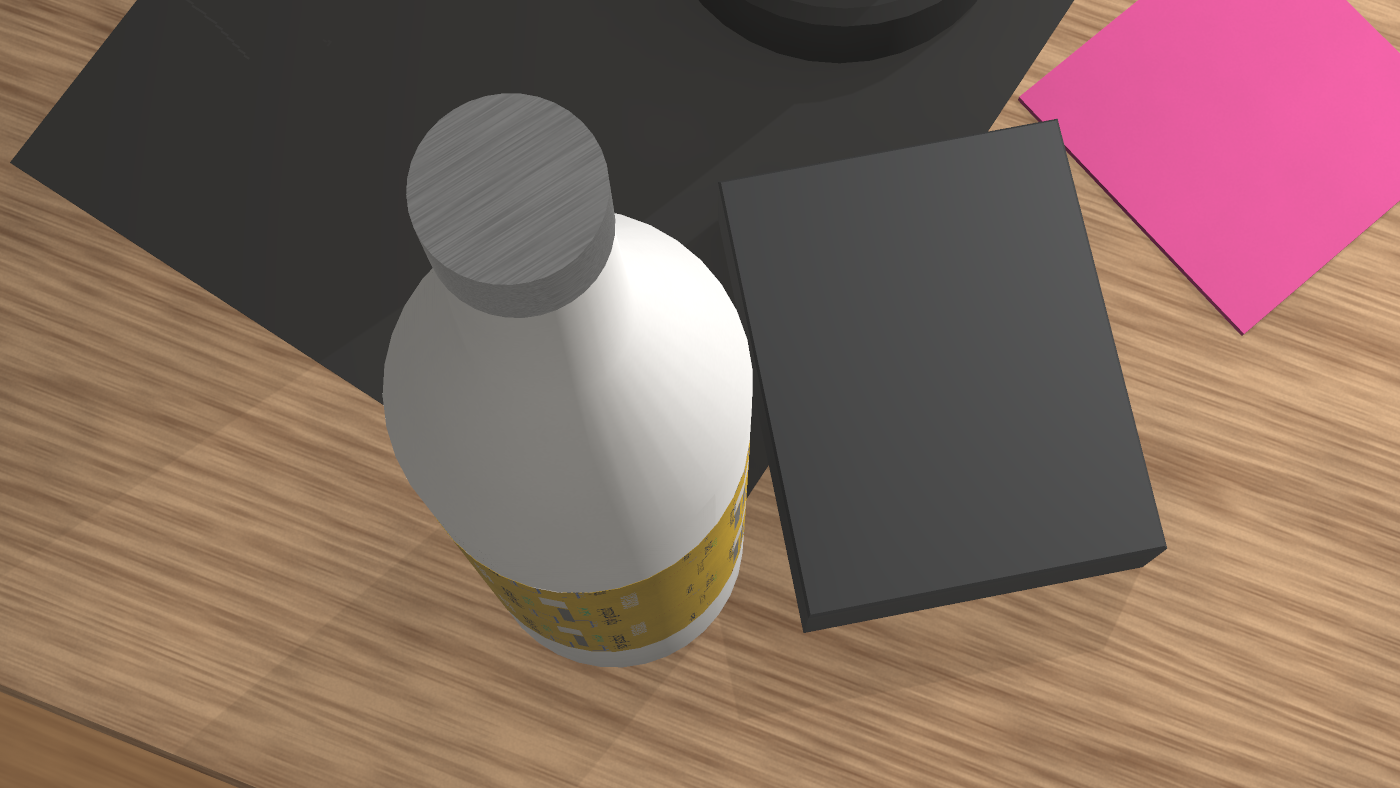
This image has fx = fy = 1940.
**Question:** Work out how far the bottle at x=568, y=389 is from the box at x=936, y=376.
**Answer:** About 231 millimeters.

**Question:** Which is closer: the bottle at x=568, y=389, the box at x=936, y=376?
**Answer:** The bottle.

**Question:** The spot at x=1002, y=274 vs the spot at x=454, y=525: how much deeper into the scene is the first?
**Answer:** About 172 millimeters.

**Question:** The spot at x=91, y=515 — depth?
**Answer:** About 582 millimeters.

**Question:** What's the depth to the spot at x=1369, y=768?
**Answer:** About 559 millimeters.

